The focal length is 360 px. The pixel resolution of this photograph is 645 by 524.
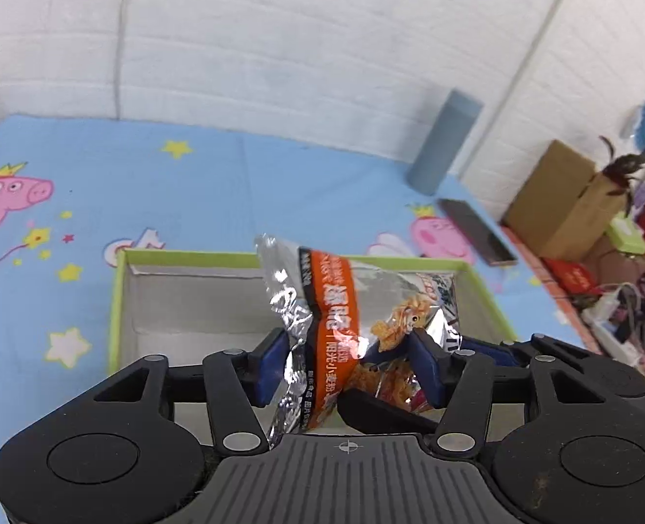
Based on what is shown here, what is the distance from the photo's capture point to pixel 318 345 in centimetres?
13.5

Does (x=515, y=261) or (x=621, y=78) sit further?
(x=621, y=78)

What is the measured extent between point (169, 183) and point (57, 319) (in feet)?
0.720

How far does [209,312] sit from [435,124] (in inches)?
18.48

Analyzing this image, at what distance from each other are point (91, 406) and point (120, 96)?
0.531 metres

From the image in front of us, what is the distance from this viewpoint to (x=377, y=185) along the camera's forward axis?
0.562 metres

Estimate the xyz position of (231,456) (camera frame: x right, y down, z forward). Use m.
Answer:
(-0.018, 0.037, 0.061)

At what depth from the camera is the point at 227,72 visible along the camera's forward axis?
18.46 inches

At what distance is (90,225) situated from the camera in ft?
1.031

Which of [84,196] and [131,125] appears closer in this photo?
[84,196]

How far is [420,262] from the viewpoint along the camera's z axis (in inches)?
11.57

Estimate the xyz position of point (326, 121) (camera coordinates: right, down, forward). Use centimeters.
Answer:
(0.3, -23.2, 57.1)

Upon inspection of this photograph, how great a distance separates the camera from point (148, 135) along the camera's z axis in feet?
1.504

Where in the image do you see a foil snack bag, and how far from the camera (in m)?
(325, 316), 0.140 m

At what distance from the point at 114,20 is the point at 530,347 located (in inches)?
23.18

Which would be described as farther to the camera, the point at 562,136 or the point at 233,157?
the point at 562,136

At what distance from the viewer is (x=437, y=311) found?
0.156m

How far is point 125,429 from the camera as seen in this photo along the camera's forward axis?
62mm
